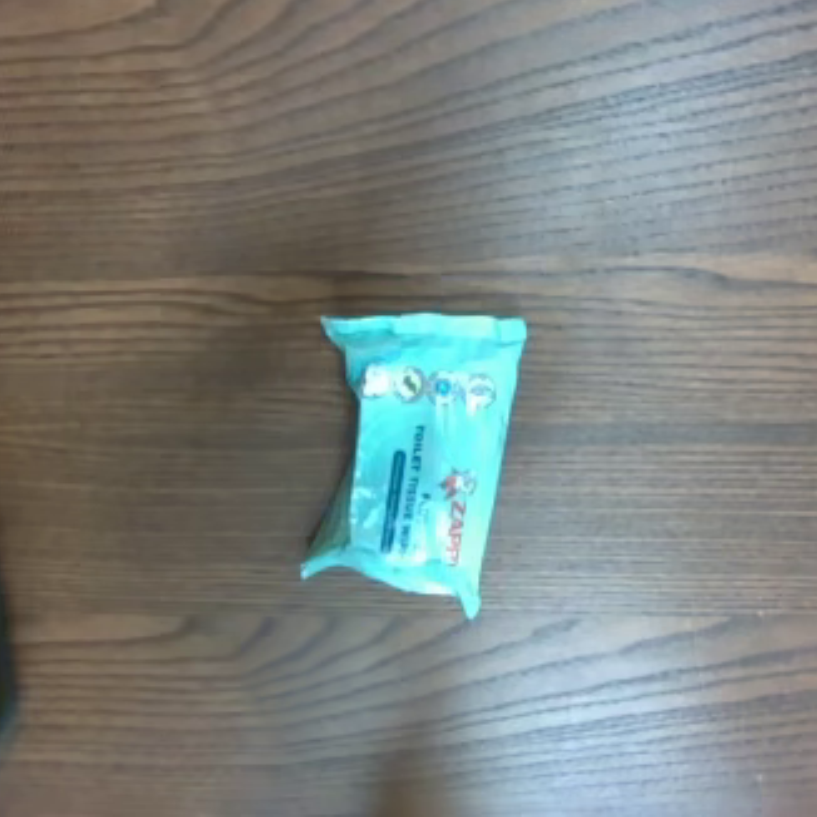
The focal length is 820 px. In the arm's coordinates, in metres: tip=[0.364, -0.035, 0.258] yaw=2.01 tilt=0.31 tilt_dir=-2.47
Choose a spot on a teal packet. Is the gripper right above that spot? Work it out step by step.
Teal packet: pixel (432, 364)
Where the gripper would land: (447, 355)
Gap right in the picture ≈ -0.006 m
Gap up in the picture ≈ -0.004 m
Picture right, in the arm's axes = (cos(yaw), sin(yaw)) = (cos(2.01), sin(2.01)) = (-0.425, 0.905)
Picture up, in the arm's axes = (-sin(yaw), cos(yaw)) = (-0.905, -0.425)
Move = gap right * picture right + gap up * picture up = -0.006 * (-0.425, 0.905) + (-0.004) * (-0.905, -0.425) = (0.006, -0.004) m
Target = tip + move = (0.364, -0.035) + (0.006, -0.004) = (0.370, -0.039) m
Distance to move = sqrt(0.006^2 + (-0.004)^2) = 0.007 m
Lined up (within 0.02 m)? 0.007 < 0.02, so yes
